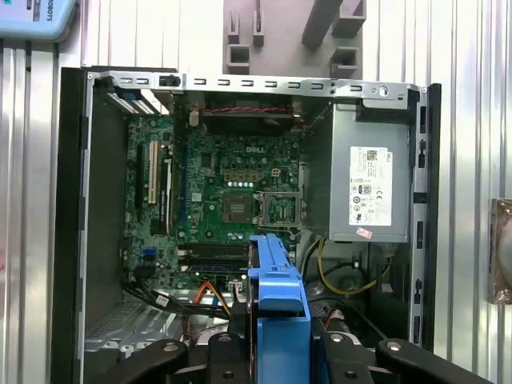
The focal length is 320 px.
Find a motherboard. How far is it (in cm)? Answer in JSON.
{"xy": [205, 191], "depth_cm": 45.1}
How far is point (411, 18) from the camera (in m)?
0.48
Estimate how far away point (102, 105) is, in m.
0.34
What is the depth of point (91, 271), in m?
0.33
